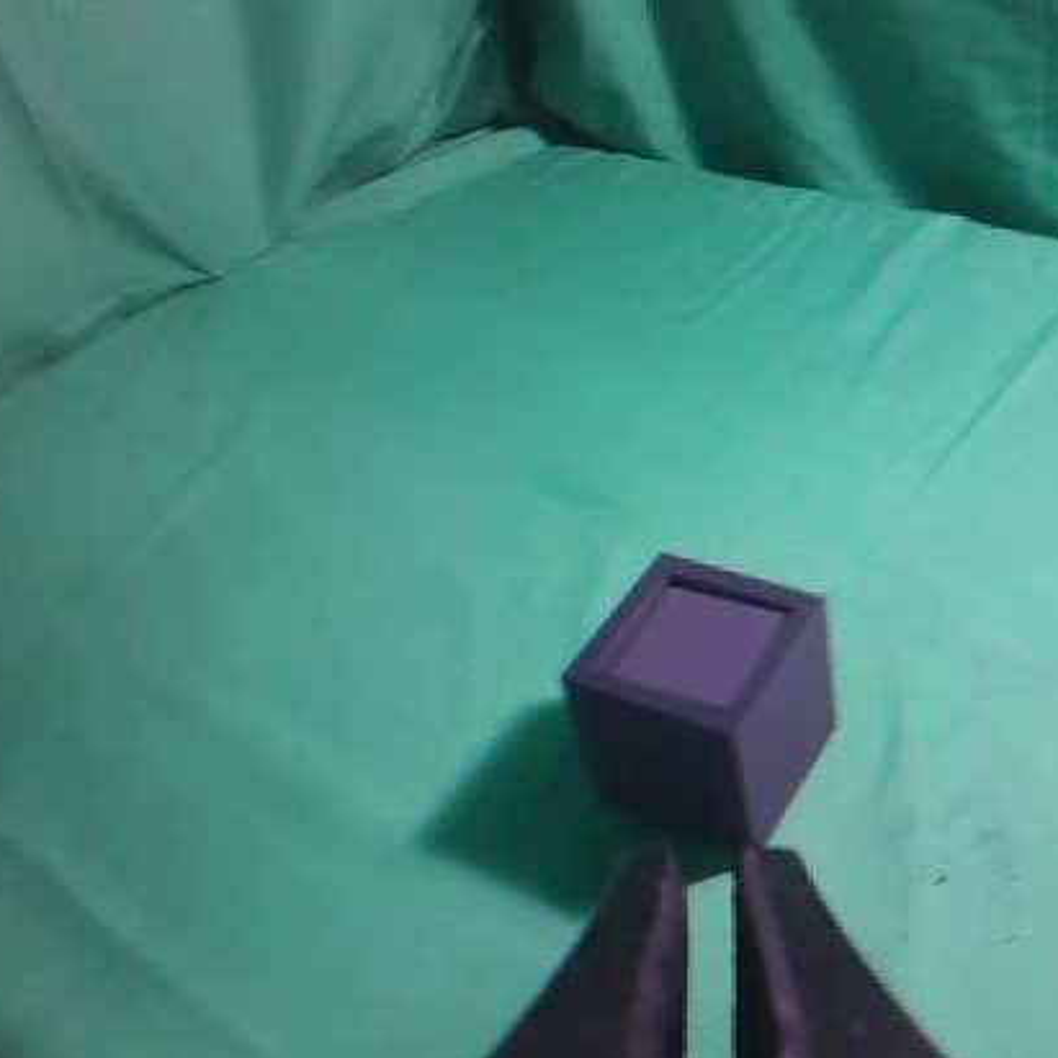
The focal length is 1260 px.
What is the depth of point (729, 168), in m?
0.999
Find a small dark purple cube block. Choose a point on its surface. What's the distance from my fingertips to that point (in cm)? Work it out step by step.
Where the fingertips would meet: pixel (696, 836), depth ≈ 12.1 cm
Small dark purple cube block: pixel (698, 693), depth ≈ 48.3 cm
Forward = object depth - fingertip depth = 48.3 - 12.1 = 36.2 cm
Right of the fingertips ≈ -0.3 cm
Down from the fingertips ≈ 2.1 cm
Distance = √(forward² + right² + down²) = √(36.2² + (-0.3)² + 2.1²) = 36.3 cm
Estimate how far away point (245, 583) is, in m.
0.698
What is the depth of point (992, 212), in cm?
88.8
